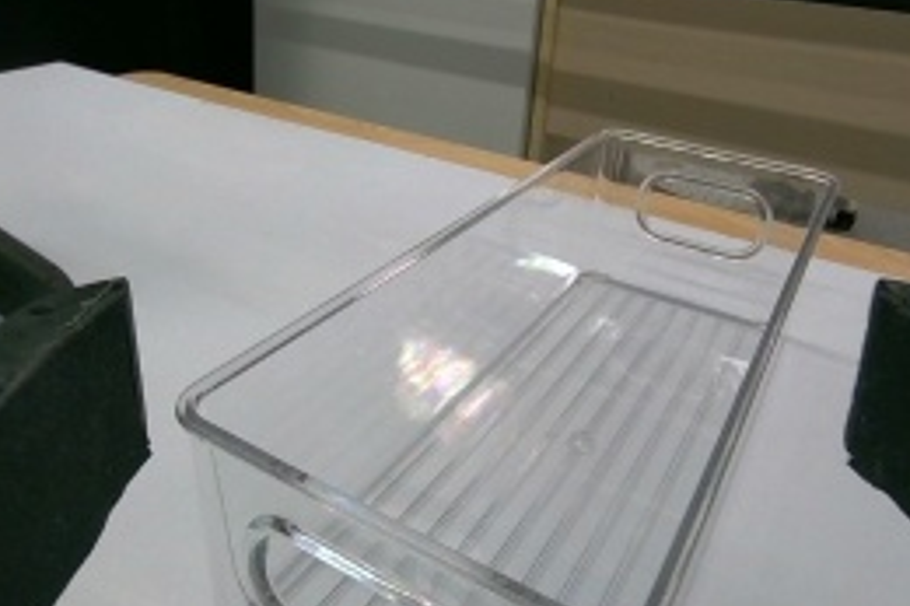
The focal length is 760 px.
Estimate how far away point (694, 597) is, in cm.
20.0
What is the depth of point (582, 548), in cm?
21.4
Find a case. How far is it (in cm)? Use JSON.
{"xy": [470, 439], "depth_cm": 25.5}
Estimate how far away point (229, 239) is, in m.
0.387
